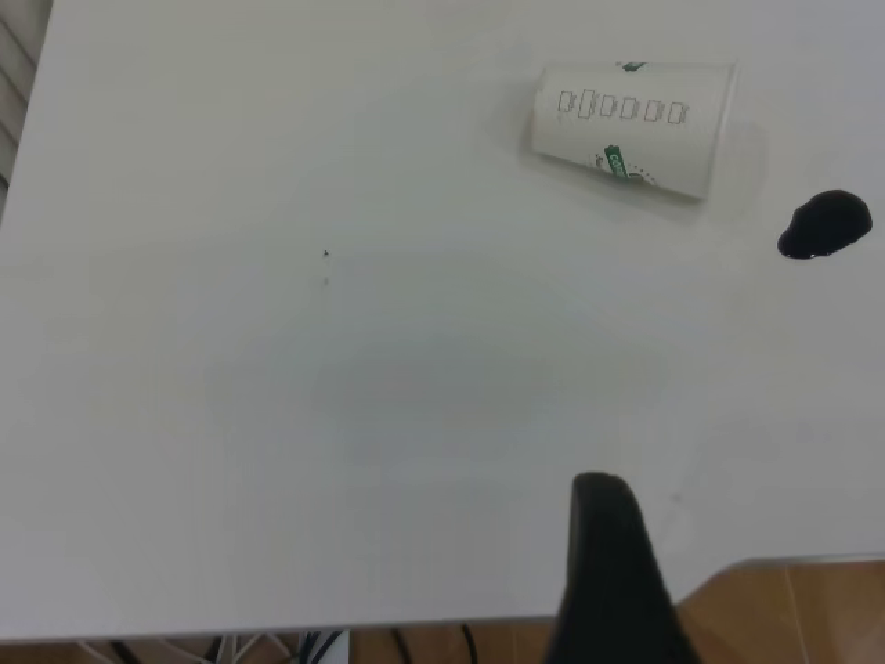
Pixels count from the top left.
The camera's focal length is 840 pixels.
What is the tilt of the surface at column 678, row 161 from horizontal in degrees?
~83 deg
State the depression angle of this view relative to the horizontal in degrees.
~63 deg
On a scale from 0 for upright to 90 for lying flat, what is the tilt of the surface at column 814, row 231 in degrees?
~89 deg
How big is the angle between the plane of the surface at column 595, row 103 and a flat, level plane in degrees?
~52 deg
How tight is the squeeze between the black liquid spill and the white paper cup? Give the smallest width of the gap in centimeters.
~5 cm
